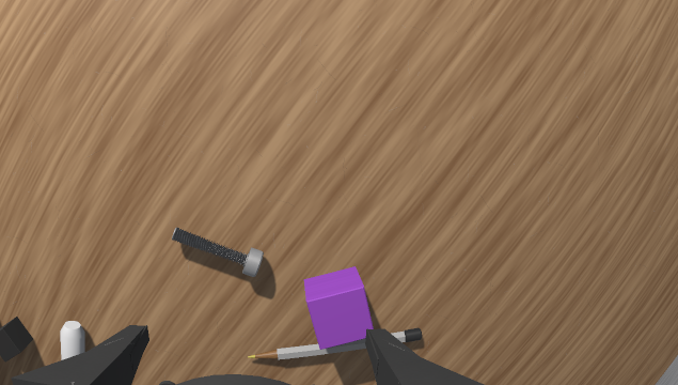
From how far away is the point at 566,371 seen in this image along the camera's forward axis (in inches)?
14.31

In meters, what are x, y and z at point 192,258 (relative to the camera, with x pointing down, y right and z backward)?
(0.047, -0.104, -0.301)

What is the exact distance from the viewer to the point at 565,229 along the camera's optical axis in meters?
0.332

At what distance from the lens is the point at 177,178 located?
0.289 meters

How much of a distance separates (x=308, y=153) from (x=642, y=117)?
29.3cm

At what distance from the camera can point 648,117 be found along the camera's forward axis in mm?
324

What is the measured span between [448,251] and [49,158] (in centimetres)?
30.5

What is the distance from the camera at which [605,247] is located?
34.2 cm

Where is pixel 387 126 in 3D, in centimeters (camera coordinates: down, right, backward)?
(-4.5, 3.3, -29.9)

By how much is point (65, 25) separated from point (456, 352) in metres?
0.395

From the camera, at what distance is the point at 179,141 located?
0.284 meters

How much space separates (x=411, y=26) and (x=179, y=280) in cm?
24.5

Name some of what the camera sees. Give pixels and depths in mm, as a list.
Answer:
- block (337, 307): 279 mm
- cube (11, 339): 271 mm
- pencil (315, 351): 316 mm
- plug (72, 339): 281 mm
- bolt (220, 250): 289 mm

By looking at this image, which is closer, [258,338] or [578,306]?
[258,338]

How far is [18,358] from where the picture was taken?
0.980 ft

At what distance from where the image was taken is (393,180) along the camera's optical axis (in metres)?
0.307
